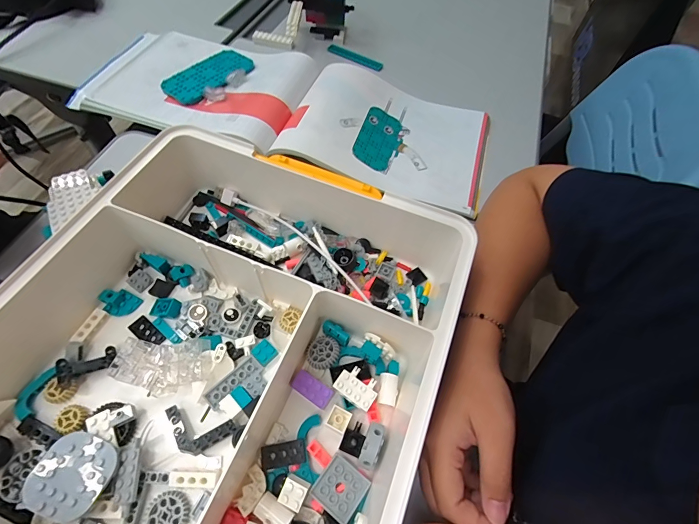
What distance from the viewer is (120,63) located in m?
0.518

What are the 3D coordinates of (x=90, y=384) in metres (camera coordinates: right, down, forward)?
(-0.207, 0.098, 0.286)

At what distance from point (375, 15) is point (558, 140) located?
0.490 m

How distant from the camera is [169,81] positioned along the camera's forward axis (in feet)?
1.599

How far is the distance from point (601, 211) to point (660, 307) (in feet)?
0.309

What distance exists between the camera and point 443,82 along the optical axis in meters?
0.773

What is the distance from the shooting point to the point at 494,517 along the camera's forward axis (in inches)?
8.71

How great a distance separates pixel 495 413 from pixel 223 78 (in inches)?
20.16

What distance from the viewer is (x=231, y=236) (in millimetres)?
353

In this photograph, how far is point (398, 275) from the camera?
13.75 inches

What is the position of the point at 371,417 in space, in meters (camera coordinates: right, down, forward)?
(0.017, 0.120, 0.277)

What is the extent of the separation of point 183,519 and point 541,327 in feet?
3.510

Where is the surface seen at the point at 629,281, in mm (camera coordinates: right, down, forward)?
(191, 13, 243)

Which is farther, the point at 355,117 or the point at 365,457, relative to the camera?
the point at 355,117

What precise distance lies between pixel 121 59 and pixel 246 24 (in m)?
0.197

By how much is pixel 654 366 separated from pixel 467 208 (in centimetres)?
24.3

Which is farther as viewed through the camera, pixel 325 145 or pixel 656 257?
pixel 325 145

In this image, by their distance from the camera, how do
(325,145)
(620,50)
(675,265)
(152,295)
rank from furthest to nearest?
1. (620,50)
2. (325,145)
3. (152,295)
4. (675,265)

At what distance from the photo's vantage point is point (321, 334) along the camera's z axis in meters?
0.308

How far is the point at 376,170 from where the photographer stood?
435 mm

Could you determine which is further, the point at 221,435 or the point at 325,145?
the point at 325,145

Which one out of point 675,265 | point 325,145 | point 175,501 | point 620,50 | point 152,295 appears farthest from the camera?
point 620,50

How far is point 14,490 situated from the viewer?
0.238m
